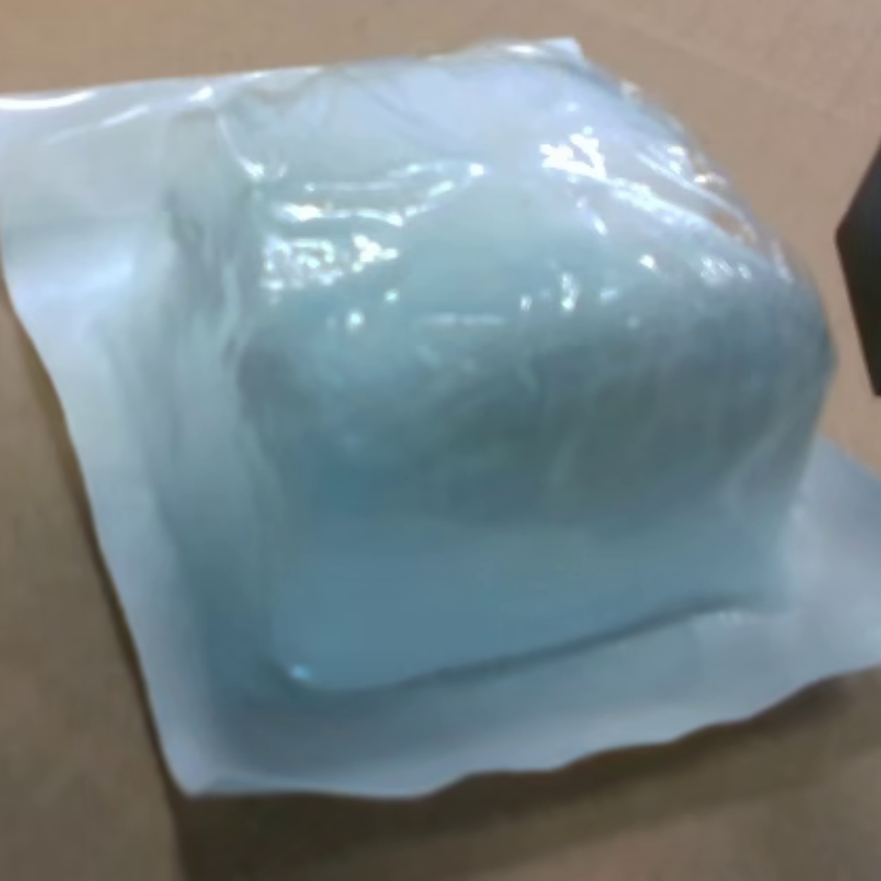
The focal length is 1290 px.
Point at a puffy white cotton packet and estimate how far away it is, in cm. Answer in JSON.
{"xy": [436, 363], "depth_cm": 9.1}
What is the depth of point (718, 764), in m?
0.109
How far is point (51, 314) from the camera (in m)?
0.128
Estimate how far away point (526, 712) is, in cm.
10.6
